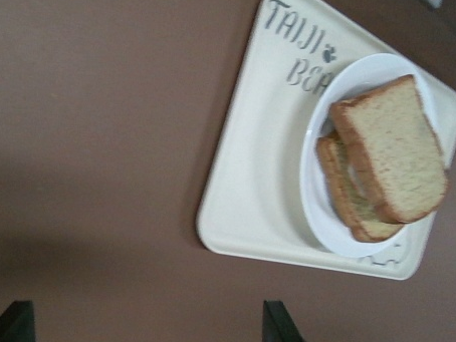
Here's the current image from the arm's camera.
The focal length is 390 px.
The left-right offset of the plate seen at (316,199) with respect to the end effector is 6.6 inches to the right.
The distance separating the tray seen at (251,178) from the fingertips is 9.5 inches.
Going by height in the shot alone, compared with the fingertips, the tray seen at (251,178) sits higher.
